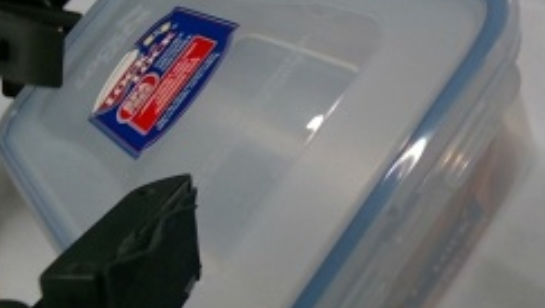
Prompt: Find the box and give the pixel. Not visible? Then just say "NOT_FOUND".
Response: (294, 131)

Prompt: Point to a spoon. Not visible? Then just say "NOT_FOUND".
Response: NOT_FOUND

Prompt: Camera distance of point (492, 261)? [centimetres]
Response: about 14 cm

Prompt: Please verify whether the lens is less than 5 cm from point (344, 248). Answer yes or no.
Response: no

